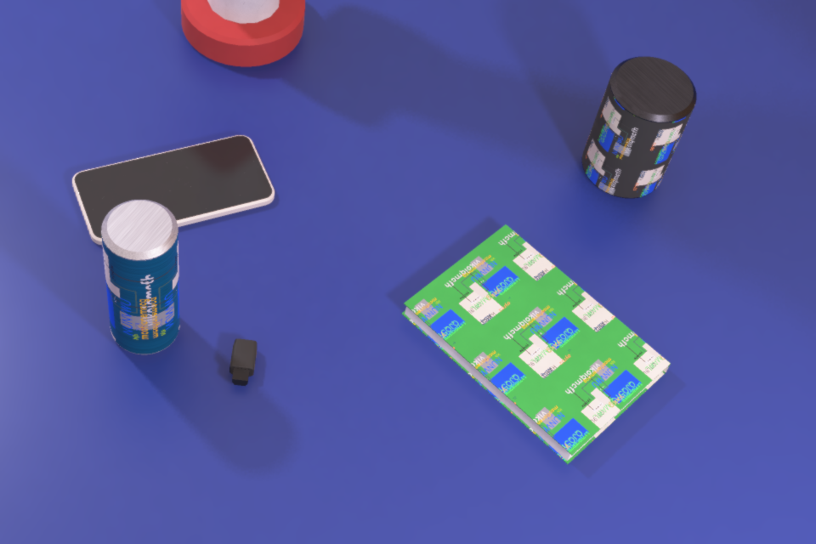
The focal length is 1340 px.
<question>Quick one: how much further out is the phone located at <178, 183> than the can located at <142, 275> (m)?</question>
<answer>0.180</answer>
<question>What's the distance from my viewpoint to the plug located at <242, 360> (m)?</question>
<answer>1.030</answer>
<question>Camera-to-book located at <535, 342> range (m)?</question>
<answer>1.072</answer>
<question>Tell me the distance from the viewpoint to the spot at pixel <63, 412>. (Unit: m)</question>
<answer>1.000</answer>
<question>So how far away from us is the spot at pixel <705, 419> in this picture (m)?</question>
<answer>1.069</answer>
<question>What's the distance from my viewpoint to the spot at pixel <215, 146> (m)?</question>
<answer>1.154</answer>
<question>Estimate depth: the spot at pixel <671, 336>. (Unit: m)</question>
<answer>1.111</answer>
